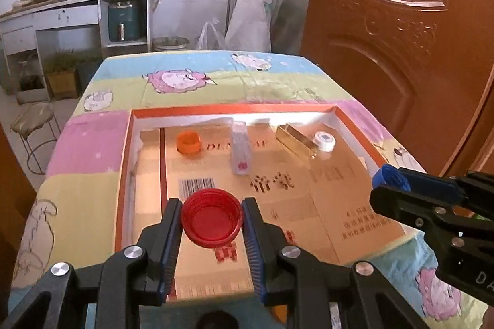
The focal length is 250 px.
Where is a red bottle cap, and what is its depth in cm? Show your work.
Pixel: (212, 212)
Edges: (211, 188), (211, 248)
Span in the image = 248 − 188 = 60 px
Physical span ≈ 3.0 cm
Distance = focal length × physical span ÷ span in the image = 250 × 3.0 ÷ 60 = 12.5 cm
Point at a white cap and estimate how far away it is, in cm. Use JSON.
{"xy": [326, 142], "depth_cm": 29.9}
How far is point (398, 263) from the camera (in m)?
0.17
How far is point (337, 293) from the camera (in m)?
0.06
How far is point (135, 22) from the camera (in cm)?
147.9
